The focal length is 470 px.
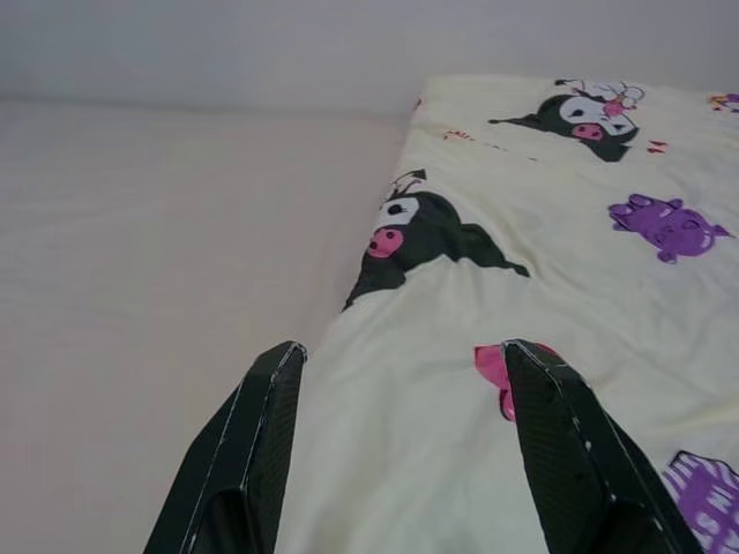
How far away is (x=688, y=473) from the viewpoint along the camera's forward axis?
28.0 cm

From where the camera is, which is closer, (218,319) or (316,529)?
(316,529)

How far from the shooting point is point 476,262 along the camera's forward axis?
446mm

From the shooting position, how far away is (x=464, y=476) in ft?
0.916

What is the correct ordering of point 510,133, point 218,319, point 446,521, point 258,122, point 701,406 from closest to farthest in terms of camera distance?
point 446,521
point 701,406
point 218,319
point 510,133
point 258,122

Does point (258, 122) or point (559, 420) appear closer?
point (559, 420)

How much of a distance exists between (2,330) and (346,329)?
1.181 ft

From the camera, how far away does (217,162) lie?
0.796 meters

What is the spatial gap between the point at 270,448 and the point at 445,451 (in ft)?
0.767

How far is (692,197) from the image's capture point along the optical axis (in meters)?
0.541

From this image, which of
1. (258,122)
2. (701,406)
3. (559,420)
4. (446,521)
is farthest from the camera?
(258,122)

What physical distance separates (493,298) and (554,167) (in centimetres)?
30.6

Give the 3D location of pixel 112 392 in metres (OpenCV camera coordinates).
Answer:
(-0.225, 0.101, 0.402)

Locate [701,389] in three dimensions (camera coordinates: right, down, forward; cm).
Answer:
(23.1, 8.1, 33.2)

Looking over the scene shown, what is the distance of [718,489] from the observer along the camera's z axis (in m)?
0.268

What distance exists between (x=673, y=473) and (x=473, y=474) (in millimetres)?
121

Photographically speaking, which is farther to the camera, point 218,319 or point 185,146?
point 185,146

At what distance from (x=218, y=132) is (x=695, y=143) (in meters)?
0.785

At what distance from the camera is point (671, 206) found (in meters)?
0.530

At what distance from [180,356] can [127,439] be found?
89mm

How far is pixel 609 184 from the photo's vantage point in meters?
0.588

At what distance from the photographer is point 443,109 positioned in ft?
2.667

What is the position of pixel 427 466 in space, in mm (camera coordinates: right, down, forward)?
(32, 115, 283)
